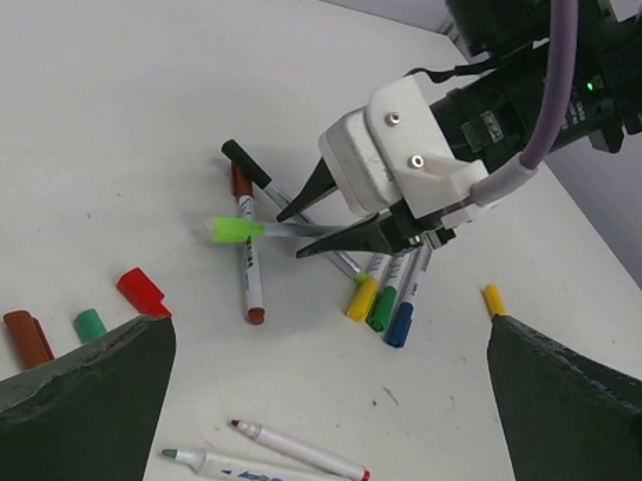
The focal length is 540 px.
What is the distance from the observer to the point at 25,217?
0.981 feet

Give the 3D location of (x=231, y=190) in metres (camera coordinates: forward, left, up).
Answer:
(0.397, 0.065, 0.036)

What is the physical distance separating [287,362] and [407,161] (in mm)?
161

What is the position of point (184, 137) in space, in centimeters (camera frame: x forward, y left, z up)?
(40.4, 10.0, 7.6)

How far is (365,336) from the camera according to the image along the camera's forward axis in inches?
14.88

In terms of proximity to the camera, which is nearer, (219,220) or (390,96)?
(390,96)

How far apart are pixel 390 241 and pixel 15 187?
0.21m

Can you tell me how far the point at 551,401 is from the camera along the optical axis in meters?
0.10

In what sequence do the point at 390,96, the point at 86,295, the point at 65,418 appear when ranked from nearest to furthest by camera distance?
1. the point at 65,418
2. the point at 390,96
3. the point at 86,295

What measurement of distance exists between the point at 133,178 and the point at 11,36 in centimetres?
13.5

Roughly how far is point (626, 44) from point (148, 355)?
24.2 cm

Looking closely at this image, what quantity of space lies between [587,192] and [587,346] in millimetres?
298

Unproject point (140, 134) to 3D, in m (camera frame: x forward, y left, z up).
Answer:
(0.383, 0.126, 0.074)

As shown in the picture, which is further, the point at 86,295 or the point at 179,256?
the point at 179,256

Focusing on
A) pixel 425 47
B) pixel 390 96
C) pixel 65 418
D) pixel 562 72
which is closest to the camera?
pixel 65 418

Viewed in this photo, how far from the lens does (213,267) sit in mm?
345

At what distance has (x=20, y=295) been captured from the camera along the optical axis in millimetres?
271

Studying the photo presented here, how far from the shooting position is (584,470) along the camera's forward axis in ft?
0.29

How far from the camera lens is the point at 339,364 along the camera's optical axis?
351 mm

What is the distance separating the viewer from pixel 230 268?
351mm

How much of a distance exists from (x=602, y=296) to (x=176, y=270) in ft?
1.63

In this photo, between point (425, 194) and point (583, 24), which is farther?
point (583, 24)

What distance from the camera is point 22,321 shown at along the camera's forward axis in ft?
0.83
